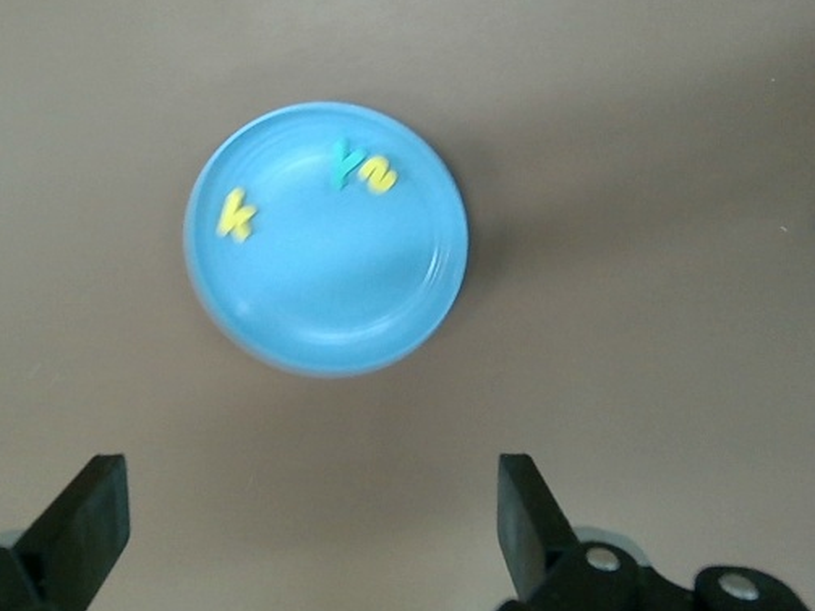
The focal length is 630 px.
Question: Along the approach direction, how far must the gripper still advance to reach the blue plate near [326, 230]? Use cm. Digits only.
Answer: 29.5

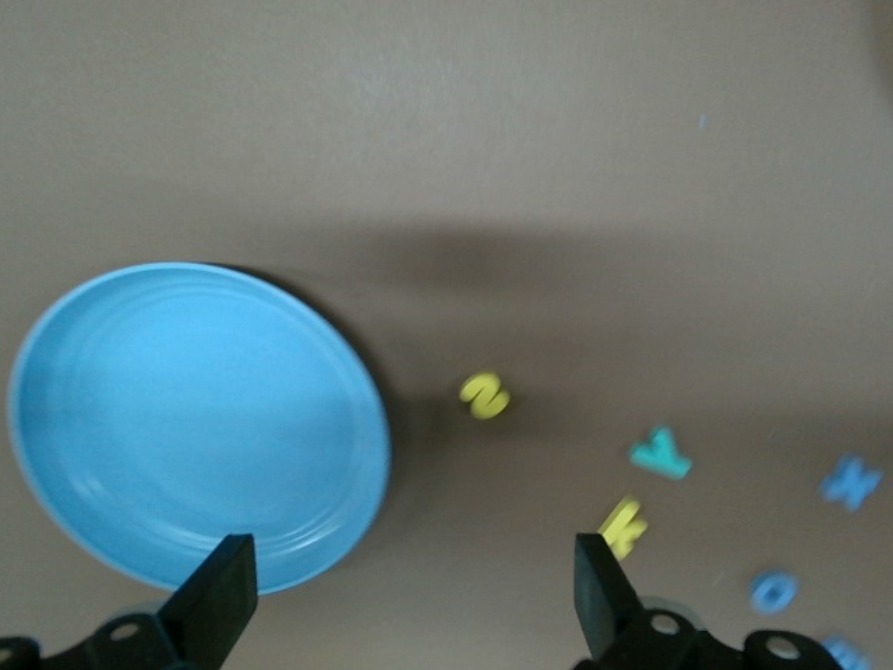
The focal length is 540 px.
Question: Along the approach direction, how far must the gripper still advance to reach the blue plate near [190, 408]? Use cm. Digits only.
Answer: 13.4

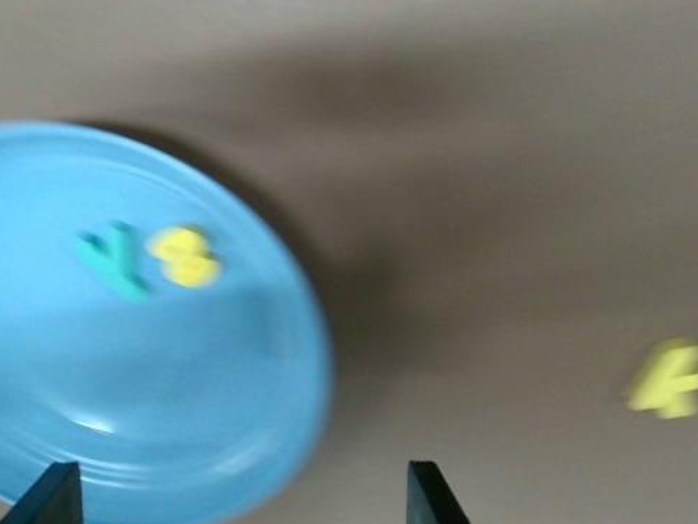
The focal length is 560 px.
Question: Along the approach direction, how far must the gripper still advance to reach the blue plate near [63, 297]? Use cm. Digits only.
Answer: 7.2

